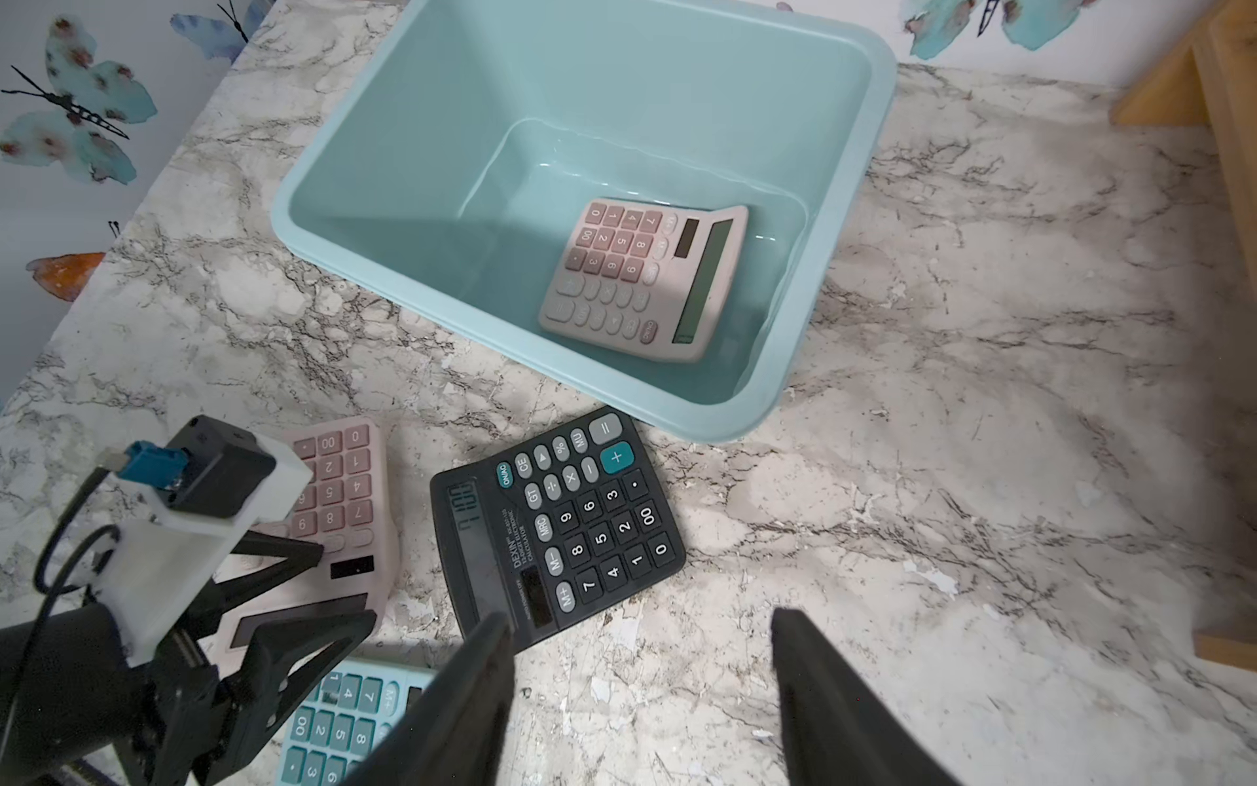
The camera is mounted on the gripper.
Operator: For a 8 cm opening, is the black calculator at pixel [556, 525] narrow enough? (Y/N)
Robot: N
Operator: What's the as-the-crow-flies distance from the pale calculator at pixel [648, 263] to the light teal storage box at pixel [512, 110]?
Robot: 16.1 cm
